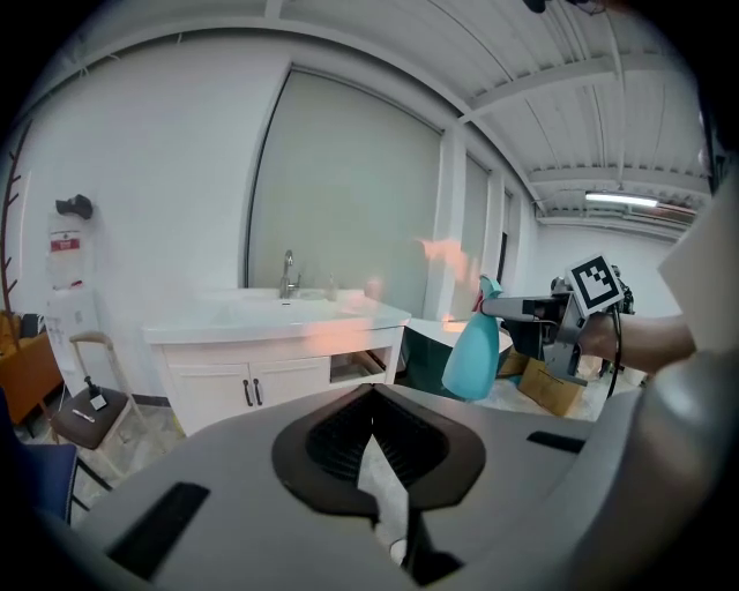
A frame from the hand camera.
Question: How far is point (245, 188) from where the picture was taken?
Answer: 74.3 cm or so.

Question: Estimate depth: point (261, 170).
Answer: The depth is 86.7 cm.

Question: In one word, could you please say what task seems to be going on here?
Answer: Cleaning

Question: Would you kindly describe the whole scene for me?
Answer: This is a wide-angle view of a pale-walled room with a white sink cabinet and a metal faucet in the middle. On the right, a teal spray bottle is beside a gripper device carrying a black-and-white square marker, with a person's arm behind it. A wooden chair with a dark seat stands on the left, and a grey surface with a dark opening fills the foreground.

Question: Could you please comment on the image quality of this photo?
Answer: The view has strong fisheye distortion with dark corners, and faint orange reflections appear over the middle of the image.

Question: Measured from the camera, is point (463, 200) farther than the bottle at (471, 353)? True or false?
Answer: true

